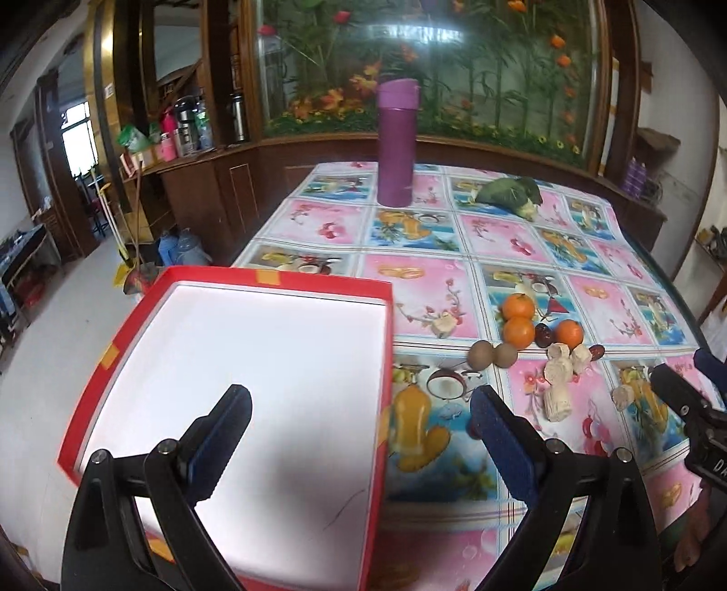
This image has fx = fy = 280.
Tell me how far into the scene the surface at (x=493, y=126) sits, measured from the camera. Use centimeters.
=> 106 cm
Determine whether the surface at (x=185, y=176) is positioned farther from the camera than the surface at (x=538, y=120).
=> yes
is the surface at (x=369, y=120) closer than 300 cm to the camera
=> yes
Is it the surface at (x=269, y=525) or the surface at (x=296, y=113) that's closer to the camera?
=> the surface at (x=269, y=525)
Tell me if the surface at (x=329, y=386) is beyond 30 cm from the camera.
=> no
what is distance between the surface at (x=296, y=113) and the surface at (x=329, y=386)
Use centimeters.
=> 144 cm
